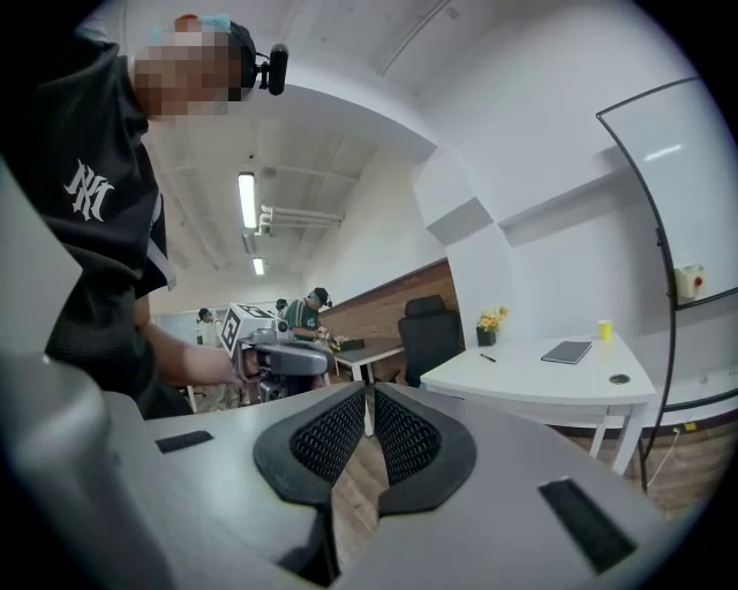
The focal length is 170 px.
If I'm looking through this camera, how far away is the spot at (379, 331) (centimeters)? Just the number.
239.3
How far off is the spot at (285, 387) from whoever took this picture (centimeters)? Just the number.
21.6
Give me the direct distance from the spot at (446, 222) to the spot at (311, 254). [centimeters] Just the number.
398.1
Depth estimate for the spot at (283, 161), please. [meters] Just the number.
1.783
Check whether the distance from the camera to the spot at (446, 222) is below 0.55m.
nope
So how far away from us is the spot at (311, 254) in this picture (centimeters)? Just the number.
441.1
